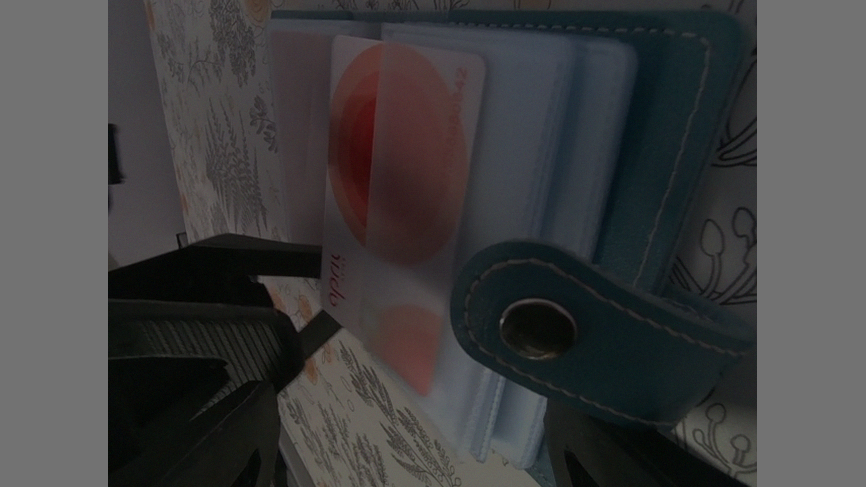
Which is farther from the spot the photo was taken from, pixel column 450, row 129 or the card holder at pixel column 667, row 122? Pixel column 450, row 129.
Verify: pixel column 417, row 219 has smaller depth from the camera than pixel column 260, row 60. Yes.
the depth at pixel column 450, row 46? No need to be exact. About 9 cm.
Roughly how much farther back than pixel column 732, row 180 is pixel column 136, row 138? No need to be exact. About 46 cm.
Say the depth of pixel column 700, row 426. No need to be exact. About 8 cm.
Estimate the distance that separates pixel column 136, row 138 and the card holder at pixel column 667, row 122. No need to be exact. About 62 cm.
